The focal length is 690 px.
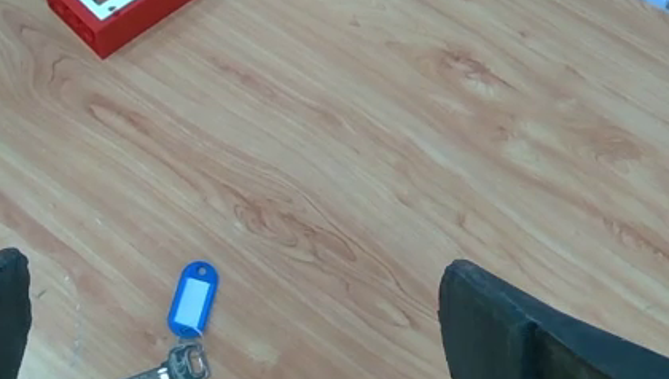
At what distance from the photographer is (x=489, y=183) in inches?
18.64

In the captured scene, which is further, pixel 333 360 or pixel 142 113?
pixel 142 113

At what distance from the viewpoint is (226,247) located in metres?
0.42

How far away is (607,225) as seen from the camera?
0.47 meters

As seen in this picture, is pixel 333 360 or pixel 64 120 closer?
pixel 333 360

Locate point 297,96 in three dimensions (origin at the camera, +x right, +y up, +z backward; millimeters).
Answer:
(-27, 65, -481)

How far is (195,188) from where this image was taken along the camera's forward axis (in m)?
0.44

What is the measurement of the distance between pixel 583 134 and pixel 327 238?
204mm

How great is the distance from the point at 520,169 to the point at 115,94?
282mm

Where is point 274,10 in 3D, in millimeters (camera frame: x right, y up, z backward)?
(-46, 135, -511)

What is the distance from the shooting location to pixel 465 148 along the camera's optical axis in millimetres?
483

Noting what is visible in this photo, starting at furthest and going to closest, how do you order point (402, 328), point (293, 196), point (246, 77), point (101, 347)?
point (246, 77)
point (293, 196)
point (402, 328)
point (101, 347)

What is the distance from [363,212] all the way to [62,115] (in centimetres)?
21.2

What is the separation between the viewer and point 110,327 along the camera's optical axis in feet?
1.28

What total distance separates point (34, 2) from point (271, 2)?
6.93 inches

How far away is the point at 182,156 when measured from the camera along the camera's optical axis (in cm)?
44.6

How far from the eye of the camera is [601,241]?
468mm

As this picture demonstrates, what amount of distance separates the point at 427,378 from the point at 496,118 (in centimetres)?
19.3

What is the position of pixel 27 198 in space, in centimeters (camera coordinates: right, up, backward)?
(-19.5, -0.6, -41.6)

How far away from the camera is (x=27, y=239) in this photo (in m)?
0.41

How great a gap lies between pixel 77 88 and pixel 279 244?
17.9 cm

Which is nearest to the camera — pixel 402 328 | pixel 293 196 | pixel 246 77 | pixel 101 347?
pixel 101 347

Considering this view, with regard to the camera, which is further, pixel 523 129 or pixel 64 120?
pixel 523 129
